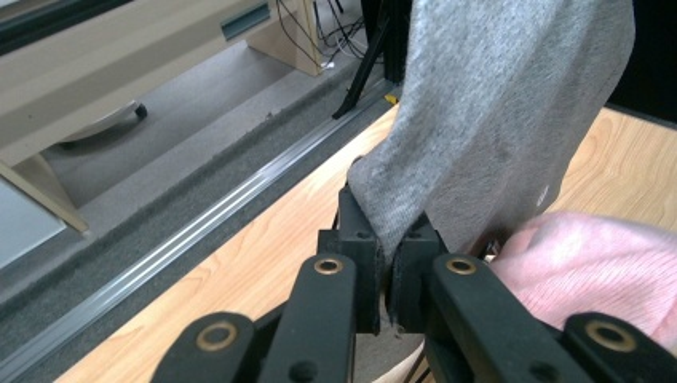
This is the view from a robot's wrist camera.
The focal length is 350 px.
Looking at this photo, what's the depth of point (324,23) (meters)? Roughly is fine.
1.96 m
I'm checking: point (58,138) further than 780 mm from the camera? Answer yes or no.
yes
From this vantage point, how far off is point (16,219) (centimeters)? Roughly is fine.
103 cm
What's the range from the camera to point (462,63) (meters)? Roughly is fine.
0.08 m
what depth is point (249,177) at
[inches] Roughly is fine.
50 in
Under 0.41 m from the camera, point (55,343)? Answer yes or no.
no
